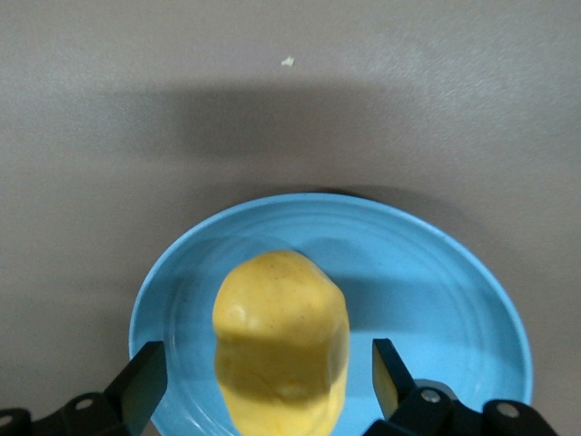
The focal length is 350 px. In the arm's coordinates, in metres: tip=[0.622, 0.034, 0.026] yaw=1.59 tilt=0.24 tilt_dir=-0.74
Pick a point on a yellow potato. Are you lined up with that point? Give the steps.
Yellow potato: at (279, 317)
Where the gripper would land: (269, 347)
Offset right in the picture ≈ 0.009 m
Offset up in the picture ≈ 0.027 m
Picture right, in the arm's axes = (cos(yaw), sin(yaw)) = (cos(1.59), sin(1.59)) = (-0.019, 1.000)
Picture up, in the arm's axes = (-sin(yaw), cos(yaw)) = (-1.000, -0.019)
Move = offset right × picture right + offset up × picture up = 0.009 × (-0.019, 1.000) + 0.027 × (-1.000, -0.019) = (-0.027, 0.008) m
Goal = tip + move = (0.622, 0.034) + (-0.027, 0.008) = (0.595, 0.042) m
Distance to move = √((-0.027)² + 0.008²) = 0.028 m
Lined up (within 0.02 m)? 0.028 ≥ 0.02, so no
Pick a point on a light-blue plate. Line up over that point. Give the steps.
Light-blue plate: at (418, 291)
Where the gripper would land: (269, 347)
Offset right in the picture ≈ 0.069 m
Offset up in the picture ≈ 0.021 m
Picture right, in the arm's axes = (cos(yaw), sin(yaw)) = (cos(1.59), sin(1.59)) = (-0.019, 1.000)
Picture up, in the arm's axes = (-sin(yaw), cos(yaw)) = (-1.000, -0.019)
Move = offset right × picture right + offset up × picture up = 0.069 × (-0.019, 1.000) + 0.021 × (-1.000, -0.019) = (-0.022, 0.069) m
Goal = tip + move = (0.622, 0.034) + (-0.022, 0.069) = (0.600, 0.103) m
Distance to move = √((-0.022)² + 0.069²) = 0.072 m
Lined up before the move (within 0.02 m)? 0.072 ≥ 0.02, so no
